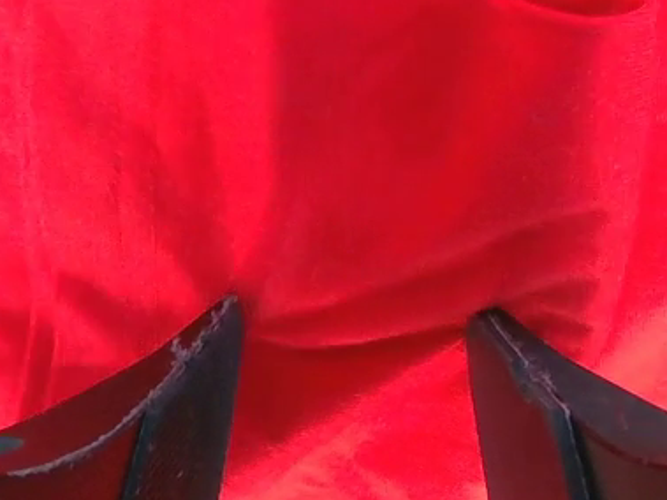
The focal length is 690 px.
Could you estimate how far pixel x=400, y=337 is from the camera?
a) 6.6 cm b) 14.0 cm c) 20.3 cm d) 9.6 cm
b)
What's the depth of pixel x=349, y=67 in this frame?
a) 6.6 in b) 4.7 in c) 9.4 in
b)
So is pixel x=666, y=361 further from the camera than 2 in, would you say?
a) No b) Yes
b)
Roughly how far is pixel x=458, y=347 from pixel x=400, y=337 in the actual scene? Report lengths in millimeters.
12 mm
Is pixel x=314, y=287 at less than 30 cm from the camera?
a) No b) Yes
b)
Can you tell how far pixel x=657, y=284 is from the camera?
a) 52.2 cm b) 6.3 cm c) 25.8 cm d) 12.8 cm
d)
